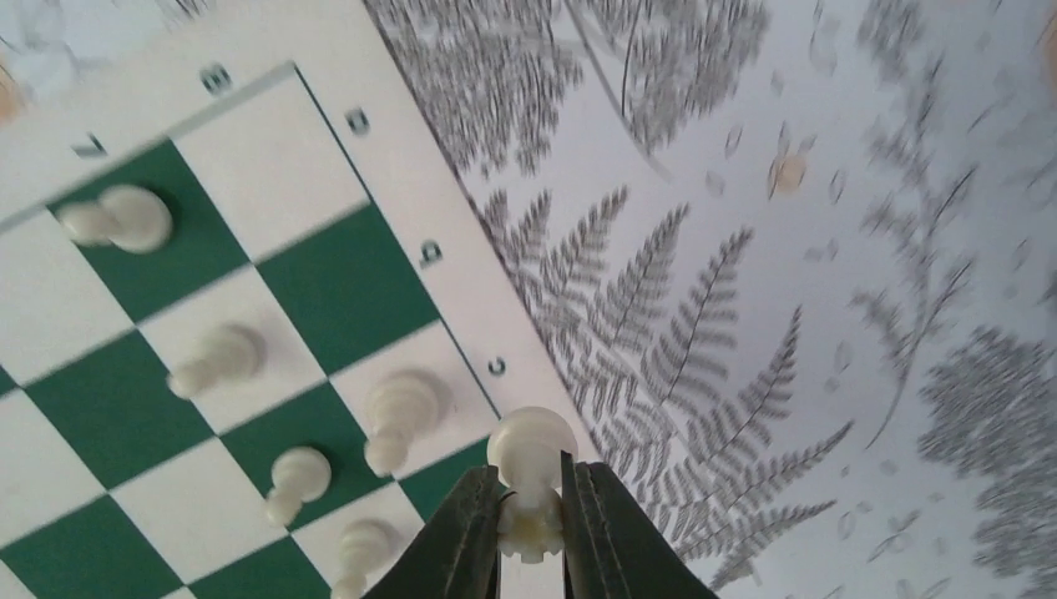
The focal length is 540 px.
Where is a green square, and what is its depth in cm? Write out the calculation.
Position in the image: (343, 281)
Edges: (316, 234), (380, 348)
Apparent size = √((380 − 316)² + (348 − 234)²) = 131 px
Real size ≈ 3.5 cm
Distance = focal length × real size ÷ apparent size = 540 × 3.5 ÷ 131 = 14.4 cm
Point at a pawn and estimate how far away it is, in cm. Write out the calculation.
Position in the image: (298, 468)
Edges: (264, 507), (323, 455)
Apparent size = √((323 − 264)² + (507 − 455)²) = 79 px
Real size ≈ 2.1 cm
Distance = focal length × real size ÷ apparent size = 540 × 2.1 ÷ 79 = 14.4 cm
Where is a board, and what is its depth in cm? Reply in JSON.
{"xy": [254, 119], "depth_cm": 13.4}
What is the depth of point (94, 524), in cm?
15.6
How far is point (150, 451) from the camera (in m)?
0.152
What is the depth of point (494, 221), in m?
0.145
